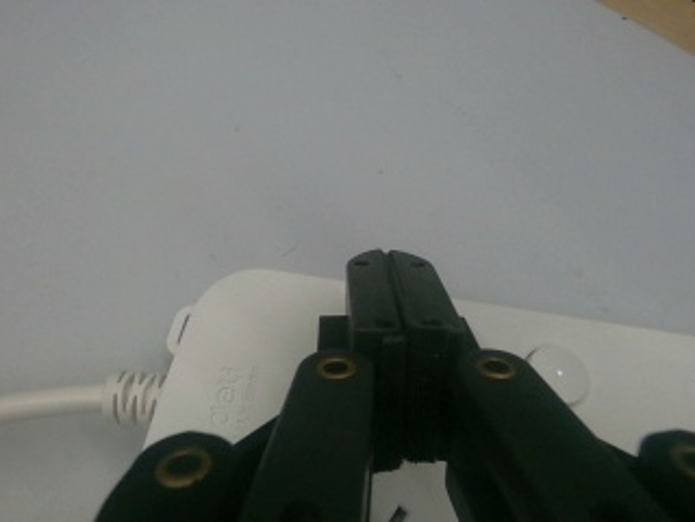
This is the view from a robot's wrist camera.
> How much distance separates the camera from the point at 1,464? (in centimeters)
around 12.0 cm
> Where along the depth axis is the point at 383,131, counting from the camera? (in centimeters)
around 20.2 cm
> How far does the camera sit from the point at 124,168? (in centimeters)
around 17.8 cm
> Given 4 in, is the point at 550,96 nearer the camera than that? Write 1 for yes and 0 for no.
0
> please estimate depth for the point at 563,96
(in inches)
around 8.9 in
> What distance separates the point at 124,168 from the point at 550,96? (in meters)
around 0.192 m
